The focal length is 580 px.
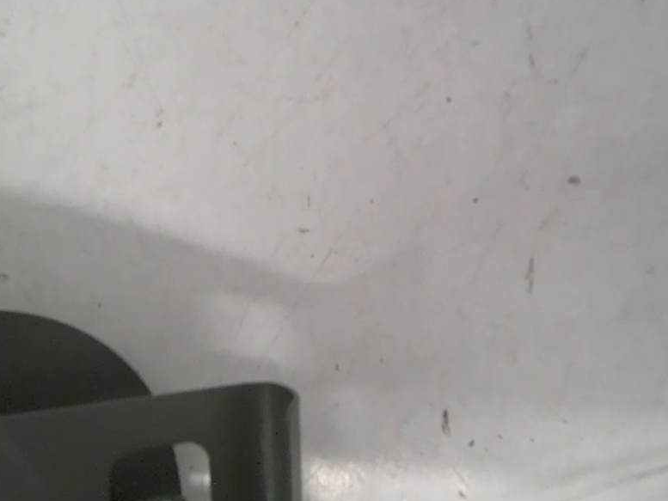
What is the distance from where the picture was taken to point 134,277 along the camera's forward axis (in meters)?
0.108

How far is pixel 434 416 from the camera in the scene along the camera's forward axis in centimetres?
11.6

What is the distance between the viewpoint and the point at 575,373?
0.115 m

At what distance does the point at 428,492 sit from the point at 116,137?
9.0 centimetres

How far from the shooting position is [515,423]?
117 millimetres

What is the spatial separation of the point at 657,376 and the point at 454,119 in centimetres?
6.2

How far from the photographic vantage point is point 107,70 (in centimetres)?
10.0

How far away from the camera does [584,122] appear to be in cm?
10.6

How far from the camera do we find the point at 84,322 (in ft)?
0.358

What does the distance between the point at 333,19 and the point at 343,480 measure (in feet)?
0.273

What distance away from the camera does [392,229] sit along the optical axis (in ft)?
0.356

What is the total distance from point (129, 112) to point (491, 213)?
0.224ft

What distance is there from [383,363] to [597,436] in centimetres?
4.5

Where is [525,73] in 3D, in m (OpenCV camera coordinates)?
(0.033, -0.029, 0.104)

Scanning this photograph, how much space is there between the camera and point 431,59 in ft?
0.337

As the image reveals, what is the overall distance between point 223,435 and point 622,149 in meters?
0.084

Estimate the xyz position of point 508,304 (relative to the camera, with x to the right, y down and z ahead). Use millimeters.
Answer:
(33, 10, 112)

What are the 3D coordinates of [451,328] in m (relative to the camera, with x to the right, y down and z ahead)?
(0.022, 0.014, 0.113)
